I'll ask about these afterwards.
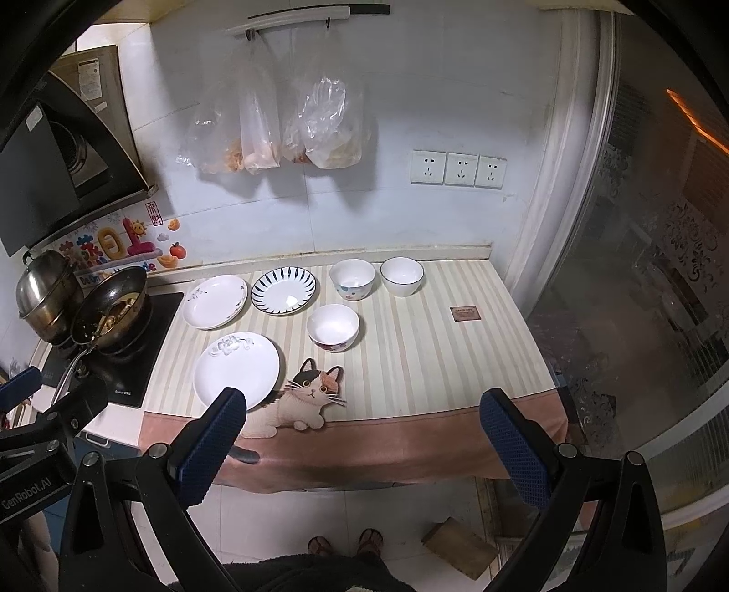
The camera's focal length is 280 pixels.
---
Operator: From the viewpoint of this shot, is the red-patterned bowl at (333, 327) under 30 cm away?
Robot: no
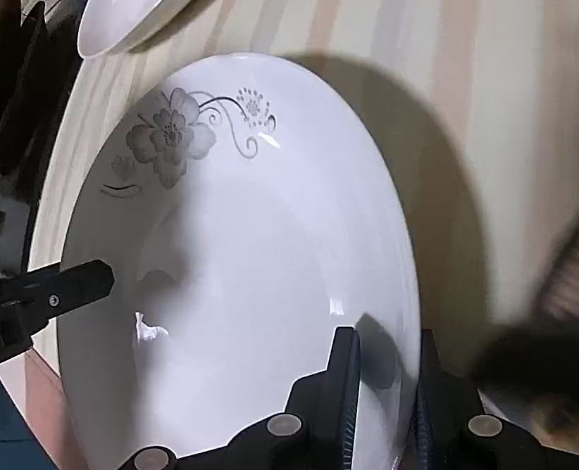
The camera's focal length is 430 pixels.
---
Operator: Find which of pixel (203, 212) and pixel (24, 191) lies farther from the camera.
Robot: pixel (24, 191)
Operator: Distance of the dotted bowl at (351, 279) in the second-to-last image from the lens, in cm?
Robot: 73
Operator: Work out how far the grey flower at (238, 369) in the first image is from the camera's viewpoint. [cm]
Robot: 57
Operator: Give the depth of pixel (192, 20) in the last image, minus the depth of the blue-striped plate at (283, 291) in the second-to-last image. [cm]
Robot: -50
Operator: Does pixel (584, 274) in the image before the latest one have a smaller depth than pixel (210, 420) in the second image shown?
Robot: no
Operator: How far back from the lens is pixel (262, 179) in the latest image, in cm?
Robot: 17
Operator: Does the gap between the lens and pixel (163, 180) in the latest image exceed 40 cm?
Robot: no
